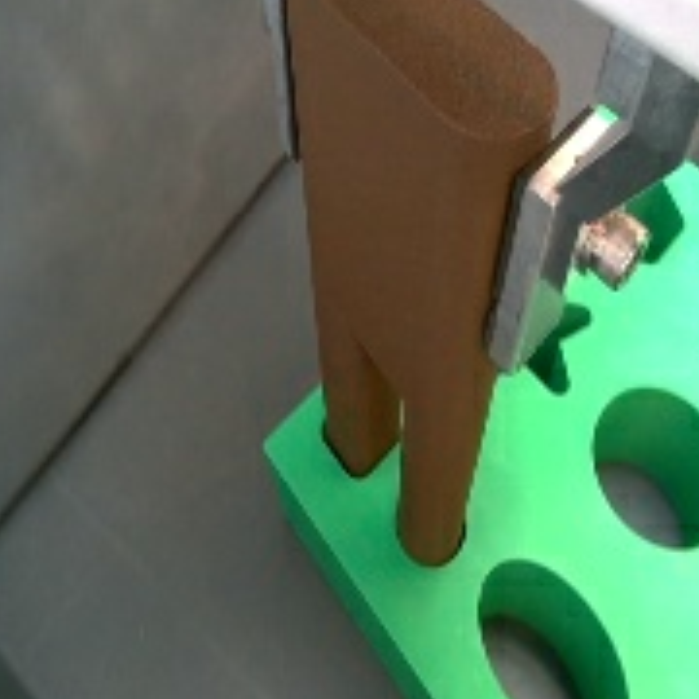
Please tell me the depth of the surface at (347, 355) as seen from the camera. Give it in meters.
0.21 m.
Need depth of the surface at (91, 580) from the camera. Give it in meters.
0.28 m.
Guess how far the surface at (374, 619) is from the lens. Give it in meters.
0.22 m.
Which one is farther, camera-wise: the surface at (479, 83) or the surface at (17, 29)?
The surface at (17, 29).
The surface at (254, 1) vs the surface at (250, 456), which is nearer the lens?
The surface at (250, 456).
